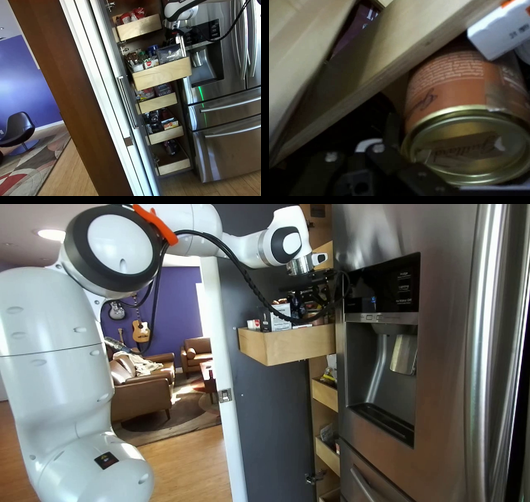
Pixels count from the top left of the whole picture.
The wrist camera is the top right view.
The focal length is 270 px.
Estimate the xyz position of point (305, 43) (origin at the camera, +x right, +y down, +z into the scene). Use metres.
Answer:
(-0.048, -0.028, 0.145)

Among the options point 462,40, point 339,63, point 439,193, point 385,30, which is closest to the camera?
point 439,193

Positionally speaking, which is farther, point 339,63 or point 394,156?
point 339,63

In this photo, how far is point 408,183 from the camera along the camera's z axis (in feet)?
0.29

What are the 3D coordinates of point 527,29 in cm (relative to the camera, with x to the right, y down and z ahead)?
(6.2, -3.3, 13.0)

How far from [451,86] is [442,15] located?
0.137ft

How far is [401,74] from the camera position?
6.88 inches

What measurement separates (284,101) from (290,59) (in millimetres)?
21

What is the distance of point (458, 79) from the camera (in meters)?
0.14

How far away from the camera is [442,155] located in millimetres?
157

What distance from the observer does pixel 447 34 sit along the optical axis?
14.8cm

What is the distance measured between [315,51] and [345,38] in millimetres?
310

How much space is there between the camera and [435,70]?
0.15 meters

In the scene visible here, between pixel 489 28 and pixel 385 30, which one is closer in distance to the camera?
pixel 489 28

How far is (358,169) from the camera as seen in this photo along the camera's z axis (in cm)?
11.4

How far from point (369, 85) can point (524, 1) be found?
10.4cm

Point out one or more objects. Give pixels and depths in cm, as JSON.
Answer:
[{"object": "brown container", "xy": [450, 83], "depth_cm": 13.9}]

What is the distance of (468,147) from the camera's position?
149mm
